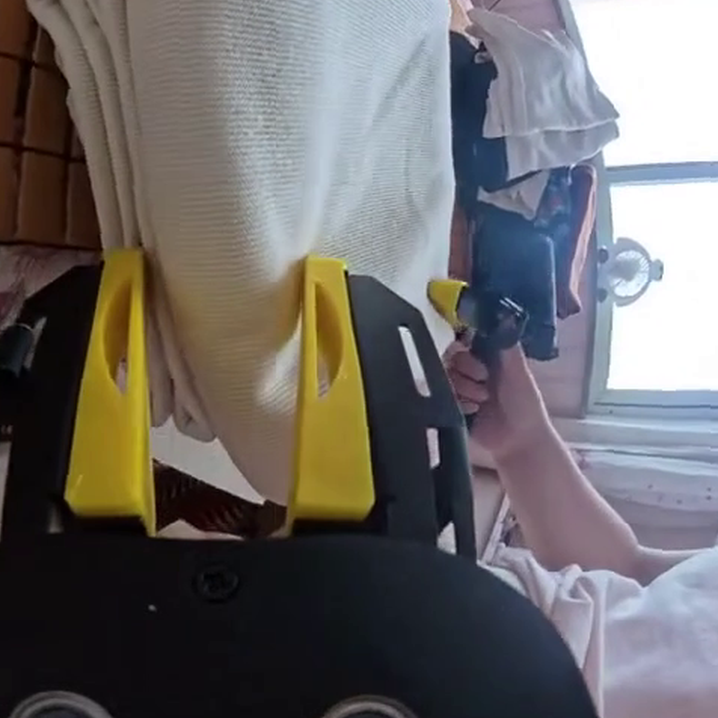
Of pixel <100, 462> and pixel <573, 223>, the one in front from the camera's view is pixel <100, 462>.
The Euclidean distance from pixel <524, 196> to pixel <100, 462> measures 112 cm.
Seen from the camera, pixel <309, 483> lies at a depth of 7 cm.
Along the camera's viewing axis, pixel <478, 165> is 90 cm out.
